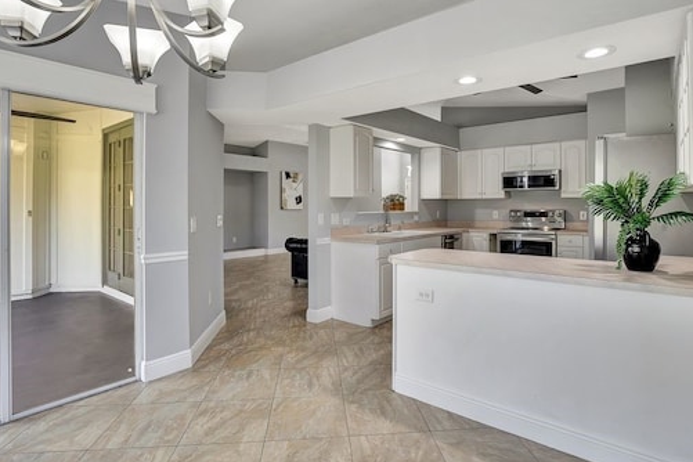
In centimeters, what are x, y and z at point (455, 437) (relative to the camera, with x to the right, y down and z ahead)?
(61, 115, 217)

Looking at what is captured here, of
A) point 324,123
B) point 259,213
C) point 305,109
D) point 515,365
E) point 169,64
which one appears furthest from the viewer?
point 259,213

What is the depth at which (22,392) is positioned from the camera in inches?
99.1

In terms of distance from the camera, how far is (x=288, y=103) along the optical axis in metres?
3.28

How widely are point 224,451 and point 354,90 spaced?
2.48m

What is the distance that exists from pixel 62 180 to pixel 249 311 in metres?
2.48

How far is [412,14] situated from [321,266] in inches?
108

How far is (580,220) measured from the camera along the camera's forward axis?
16.9 feet

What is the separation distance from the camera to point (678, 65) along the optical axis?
2018 millimetres

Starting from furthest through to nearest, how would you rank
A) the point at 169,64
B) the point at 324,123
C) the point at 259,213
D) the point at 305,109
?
the point at 259,213
the point at 324,123
the point at 305,109
the point at 169,64

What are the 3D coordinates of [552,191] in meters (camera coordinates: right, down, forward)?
(2.98, -0.58, 5.32)

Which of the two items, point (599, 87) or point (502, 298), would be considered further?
point (599, 87)

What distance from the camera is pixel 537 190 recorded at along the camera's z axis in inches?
212

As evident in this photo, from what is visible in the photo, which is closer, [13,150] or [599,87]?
[13,150]

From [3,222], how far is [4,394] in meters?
1.04

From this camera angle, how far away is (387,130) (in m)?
4.57

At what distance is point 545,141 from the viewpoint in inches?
206

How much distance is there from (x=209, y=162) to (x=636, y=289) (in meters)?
3.32

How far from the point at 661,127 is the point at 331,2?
287cm

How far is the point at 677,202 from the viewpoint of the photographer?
275cm

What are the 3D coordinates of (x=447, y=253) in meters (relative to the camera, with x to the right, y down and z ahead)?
(0.73, 0.16, 2.70)

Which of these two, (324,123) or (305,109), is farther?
(324,123)

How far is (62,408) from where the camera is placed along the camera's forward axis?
2.51m
